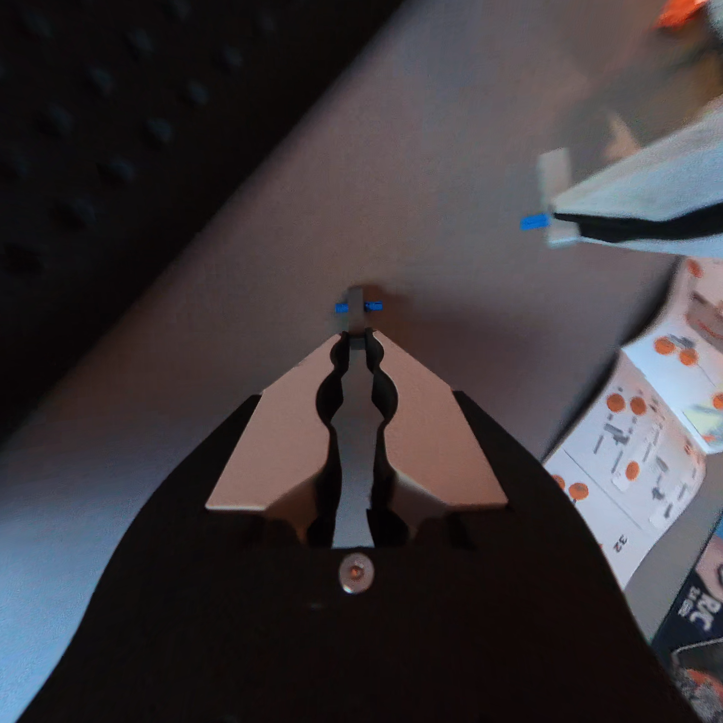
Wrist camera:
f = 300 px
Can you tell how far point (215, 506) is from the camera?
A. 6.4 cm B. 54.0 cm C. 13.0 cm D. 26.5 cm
A
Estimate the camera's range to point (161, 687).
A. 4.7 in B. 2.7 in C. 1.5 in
C
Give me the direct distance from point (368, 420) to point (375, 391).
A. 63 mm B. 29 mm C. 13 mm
A
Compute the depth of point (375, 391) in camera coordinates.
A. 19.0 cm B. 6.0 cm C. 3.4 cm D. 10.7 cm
D
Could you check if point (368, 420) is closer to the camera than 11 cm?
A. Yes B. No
B
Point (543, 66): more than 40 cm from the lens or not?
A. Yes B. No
B
